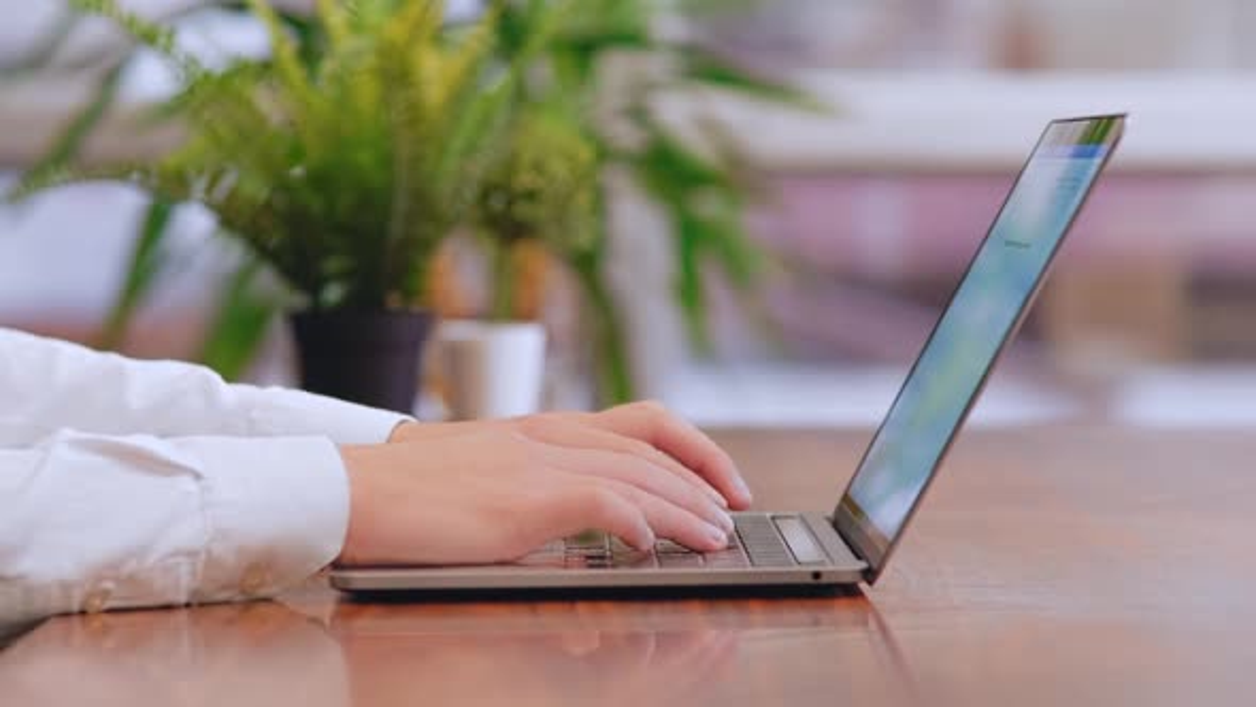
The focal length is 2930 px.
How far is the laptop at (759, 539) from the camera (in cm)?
118.2
